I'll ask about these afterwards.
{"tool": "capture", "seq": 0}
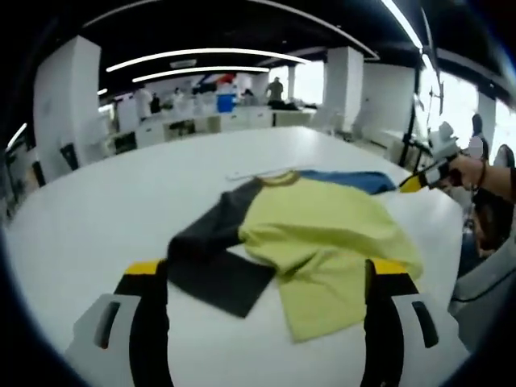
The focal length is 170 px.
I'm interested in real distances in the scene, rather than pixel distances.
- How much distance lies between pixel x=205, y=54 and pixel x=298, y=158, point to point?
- Approximately 5.85 metres
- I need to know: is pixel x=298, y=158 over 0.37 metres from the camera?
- Yes
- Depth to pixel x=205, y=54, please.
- Approximately 4.04 metres
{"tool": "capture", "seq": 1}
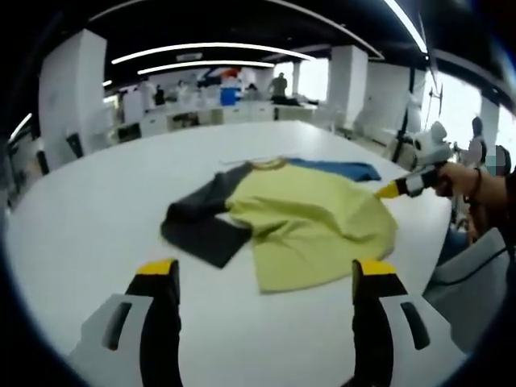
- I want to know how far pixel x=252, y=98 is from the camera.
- Approximately 4.14 metres
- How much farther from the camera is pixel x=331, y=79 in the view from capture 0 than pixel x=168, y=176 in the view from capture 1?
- 3.11 metres
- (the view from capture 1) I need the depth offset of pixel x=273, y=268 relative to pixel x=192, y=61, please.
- Approximately -4.28 metres
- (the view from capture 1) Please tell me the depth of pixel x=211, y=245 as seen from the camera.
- Approximately 0.26 metres
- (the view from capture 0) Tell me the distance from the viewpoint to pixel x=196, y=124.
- Approximately 4.16 metres
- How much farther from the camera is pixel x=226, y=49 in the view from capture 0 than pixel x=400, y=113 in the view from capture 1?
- 0.52 metres
